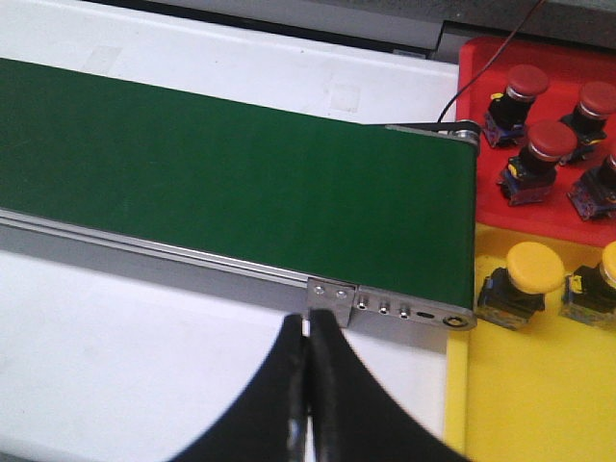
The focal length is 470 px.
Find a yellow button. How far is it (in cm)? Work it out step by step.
Pixel: (535, 267)
Opposite edges: (507, 268), (563, 268)
Apparent size = 563 - 507 = 56 px
Physical size: about 3.6 cm
Depth = focal length * physical size / apparent size = 470 * 3.6 / 56 = 30.2 cm
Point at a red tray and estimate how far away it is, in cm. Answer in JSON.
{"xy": [570, 67], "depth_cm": 52.0}
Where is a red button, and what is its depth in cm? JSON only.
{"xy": [526, 79], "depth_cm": 42.2}
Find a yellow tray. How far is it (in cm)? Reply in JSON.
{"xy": [531, 390], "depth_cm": 34.7}
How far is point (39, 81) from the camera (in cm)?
41.5
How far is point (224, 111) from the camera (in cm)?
40.0
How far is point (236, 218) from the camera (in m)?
0.342
